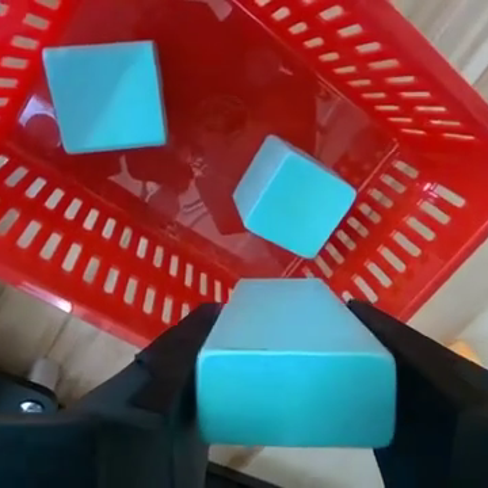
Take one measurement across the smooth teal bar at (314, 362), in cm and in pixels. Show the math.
Actual size ≈ 3.0 cm
Edge pixels: (197, 362), (393, 362)
Size in pixels = 393 - 197 = 196 px
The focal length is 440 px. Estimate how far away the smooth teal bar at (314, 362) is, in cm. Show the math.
Depth = focal length × actual size / size in pixels = 440 × 3.0 / 196 = 6.7 cm
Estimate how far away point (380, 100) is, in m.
0.148
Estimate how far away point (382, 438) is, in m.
0.066
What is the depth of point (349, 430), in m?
0.065
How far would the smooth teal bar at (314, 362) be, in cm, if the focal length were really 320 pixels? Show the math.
Depth = focal length × actual size / size in pixels = 320 × 3.0 / 196 = 4.9 cm
